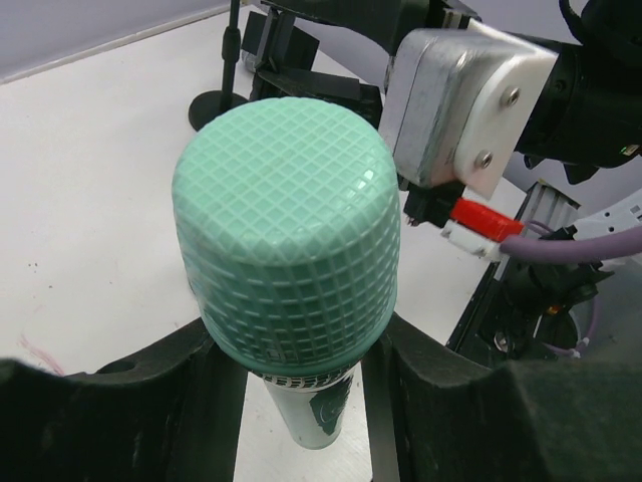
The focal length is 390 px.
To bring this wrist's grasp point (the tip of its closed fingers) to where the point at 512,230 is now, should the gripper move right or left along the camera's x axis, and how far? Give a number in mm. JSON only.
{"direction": "right", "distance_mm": 67}

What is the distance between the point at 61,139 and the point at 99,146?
0.158 ft

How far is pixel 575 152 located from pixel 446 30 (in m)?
0.126

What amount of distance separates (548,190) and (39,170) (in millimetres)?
845

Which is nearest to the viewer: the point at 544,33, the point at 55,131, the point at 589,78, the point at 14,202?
the point at 589,78

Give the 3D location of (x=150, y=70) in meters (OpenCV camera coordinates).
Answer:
(-0.288, -0.292, 0.650)

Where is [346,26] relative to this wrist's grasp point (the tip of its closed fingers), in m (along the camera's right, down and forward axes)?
(0.017, -0.123, 0.036)

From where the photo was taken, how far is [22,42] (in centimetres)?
56.3

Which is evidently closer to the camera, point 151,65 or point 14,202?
point 14,202

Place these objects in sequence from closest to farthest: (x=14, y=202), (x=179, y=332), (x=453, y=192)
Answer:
(x=179, y=332) → (x=453, y=192) → (x=14, y=202)

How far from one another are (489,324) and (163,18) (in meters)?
0.776

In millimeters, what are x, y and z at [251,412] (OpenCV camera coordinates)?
(-75, 173, 407)

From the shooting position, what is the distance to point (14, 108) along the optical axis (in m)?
0.535

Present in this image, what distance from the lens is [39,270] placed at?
0.427 metres

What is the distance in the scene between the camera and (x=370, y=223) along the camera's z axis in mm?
61

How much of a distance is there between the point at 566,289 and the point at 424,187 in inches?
17.98

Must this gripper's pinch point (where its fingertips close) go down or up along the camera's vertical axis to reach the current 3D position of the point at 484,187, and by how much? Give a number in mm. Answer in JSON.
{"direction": "up", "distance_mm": 39}

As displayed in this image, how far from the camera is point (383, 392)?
87 mm

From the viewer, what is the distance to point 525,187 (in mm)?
790

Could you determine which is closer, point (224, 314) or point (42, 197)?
point (224, 314)

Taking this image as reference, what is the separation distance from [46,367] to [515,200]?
2.435 ft

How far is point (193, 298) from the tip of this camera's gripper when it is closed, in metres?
0.343

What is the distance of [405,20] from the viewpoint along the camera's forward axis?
0.494 feet

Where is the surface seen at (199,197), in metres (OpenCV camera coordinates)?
(-0.019, -0.007, 0.059)

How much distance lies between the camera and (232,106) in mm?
627

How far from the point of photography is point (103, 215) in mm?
484

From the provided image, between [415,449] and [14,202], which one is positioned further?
[14,202]
